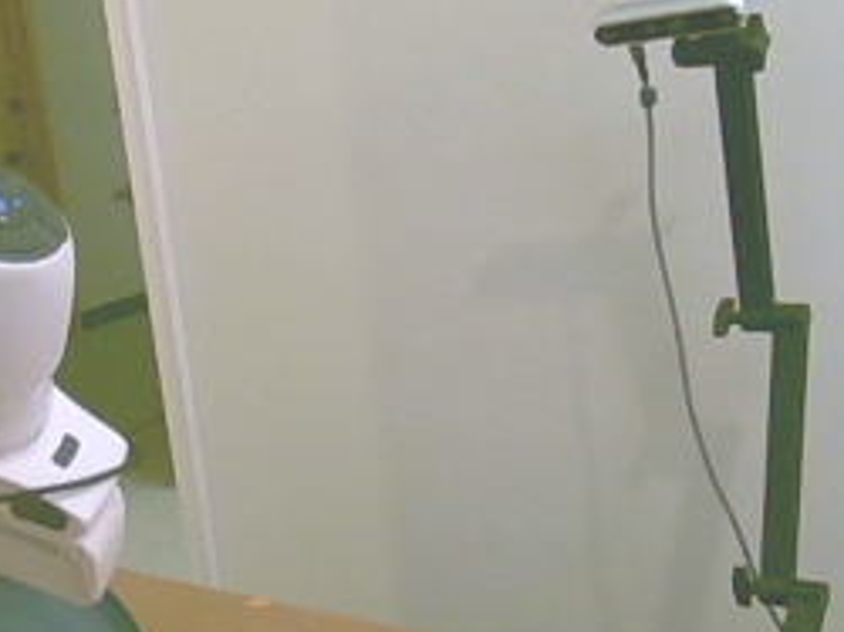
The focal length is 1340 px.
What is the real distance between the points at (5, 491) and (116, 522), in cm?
7.5
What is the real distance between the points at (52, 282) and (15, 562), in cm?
21.4
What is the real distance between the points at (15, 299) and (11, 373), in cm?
4.6
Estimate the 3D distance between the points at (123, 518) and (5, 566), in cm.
7.6
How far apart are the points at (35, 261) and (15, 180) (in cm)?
5.0
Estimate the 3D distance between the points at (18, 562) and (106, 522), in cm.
6.5
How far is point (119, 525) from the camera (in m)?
0.742
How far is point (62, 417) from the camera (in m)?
0.718
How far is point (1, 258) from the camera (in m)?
0.583
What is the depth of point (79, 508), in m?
0.695
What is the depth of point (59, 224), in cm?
61.4
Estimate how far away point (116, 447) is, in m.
0.727
